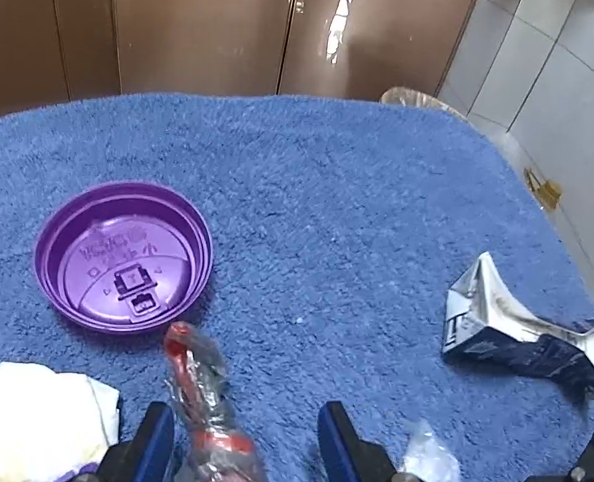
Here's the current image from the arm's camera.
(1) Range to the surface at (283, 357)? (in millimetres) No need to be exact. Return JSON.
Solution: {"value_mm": 166}
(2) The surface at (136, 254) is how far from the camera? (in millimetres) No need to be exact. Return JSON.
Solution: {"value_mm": 177}
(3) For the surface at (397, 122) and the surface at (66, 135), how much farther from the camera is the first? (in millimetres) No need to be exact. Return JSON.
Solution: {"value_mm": 93}
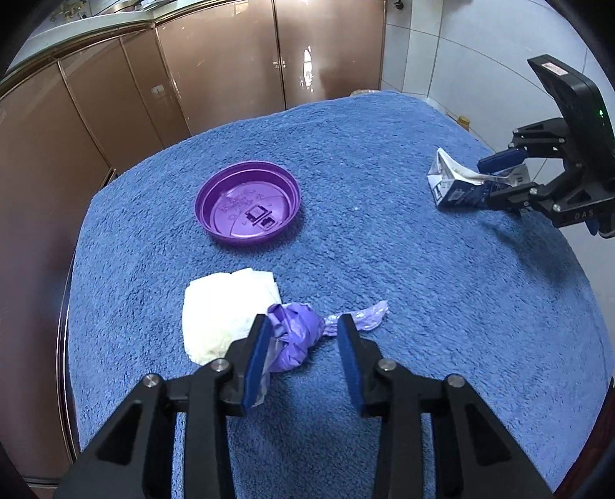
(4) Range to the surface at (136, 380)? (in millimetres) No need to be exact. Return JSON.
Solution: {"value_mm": 127}
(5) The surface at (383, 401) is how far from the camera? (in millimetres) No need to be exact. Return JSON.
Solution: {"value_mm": 65}
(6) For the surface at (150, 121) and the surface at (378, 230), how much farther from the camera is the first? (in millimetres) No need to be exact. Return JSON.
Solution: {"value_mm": 336}
